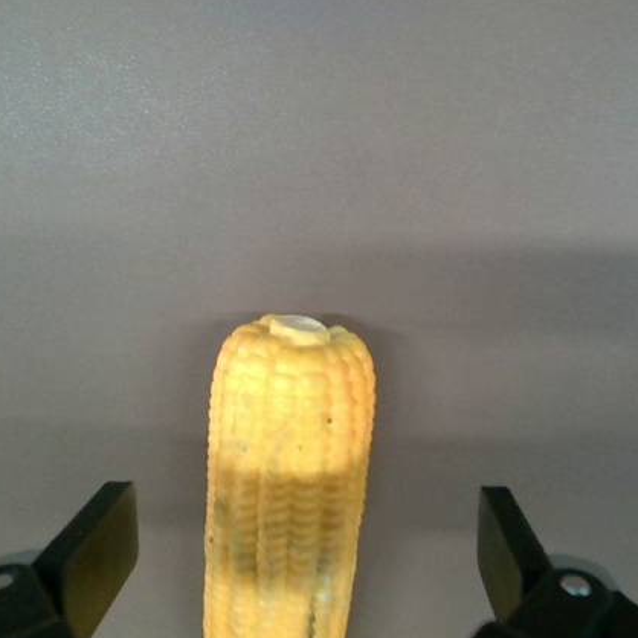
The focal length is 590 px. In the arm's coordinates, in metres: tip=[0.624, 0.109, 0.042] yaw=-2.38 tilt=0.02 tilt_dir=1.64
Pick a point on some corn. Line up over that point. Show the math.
Corn: at (292, 405)
Spot straight below the gripper: (313, 501)
Offset right in the picture ≈ -0.005 m
Offset up in the picture ≈ 0.028 m
Picture right, in the arm's axes = (cos(yaw), sin(yaw)) = (cos(-2.38), sin(-2.38)) = (-0.724, -0.690)
Picture up, in the arm's axes = (-sin(yaw), cos(yaw)) = (0.690, -0.724)
Move = offset right × picture right + offset up × picture up = -0.005 × (-0.724, -0.690) + 0.028 × (0.690, -0.724) = (0.023, -0.017) m
Target = tip + move = (0.624, 0.109) + (0.023, -0.017) = (0.647, 0.092) m
Length of the move = √(0.023² + (-0.017)²) = 0.029 m
Lined up before the move (within 0.02 m)? 0.029 ≥ 0.02, so no
